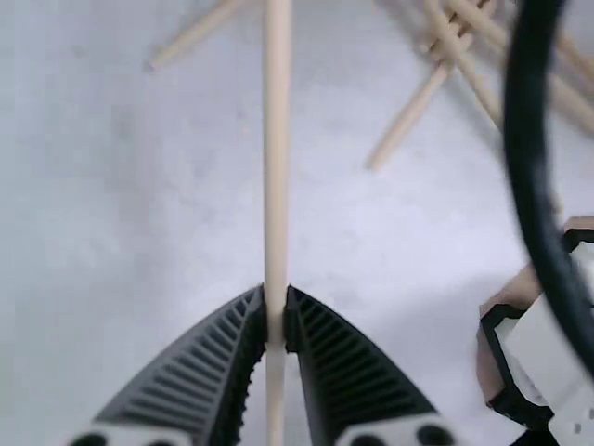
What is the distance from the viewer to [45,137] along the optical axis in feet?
0.62

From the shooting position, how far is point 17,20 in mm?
168

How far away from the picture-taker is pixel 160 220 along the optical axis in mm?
208

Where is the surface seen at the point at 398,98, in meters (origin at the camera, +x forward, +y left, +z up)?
(0.182, -0.044, 0.054)

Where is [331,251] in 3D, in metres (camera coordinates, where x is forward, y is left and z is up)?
(0.213, -0.018, -0.014)

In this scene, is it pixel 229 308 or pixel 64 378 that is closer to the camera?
pixel 229 308

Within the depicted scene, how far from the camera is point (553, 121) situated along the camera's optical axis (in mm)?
191

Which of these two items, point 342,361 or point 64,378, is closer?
point 342,361

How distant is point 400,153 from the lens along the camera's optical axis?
19.3 centimetres

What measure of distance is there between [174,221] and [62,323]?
0.09 m

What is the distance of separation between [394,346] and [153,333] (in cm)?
13.6

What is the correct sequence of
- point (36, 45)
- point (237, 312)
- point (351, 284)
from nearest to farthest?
point (237, 312) → point (36, 45) → point (351, 284)

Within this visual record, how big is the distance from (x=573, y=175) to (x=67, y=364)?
0.952ft

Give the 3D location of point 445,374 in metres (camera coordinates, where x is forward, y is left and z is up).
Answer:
(0.249, -0.089, -0.089)

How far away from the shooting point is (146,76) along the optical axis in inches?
7.05

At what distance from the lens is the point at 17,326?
233 millimetres

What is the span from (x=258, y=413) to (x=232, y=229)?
0.345 ft

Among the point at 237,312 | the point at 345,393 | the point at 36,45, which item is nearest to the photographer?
the point at 345,393

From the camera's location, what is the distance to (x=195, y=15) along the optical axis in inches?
6.67

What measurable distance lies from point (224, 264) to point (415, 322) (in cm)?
11.0

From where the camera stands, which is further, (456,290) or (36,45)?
(456,290)

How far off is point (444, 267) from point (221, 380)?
0.16 meters

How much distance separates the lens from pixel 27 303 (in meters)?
0.23
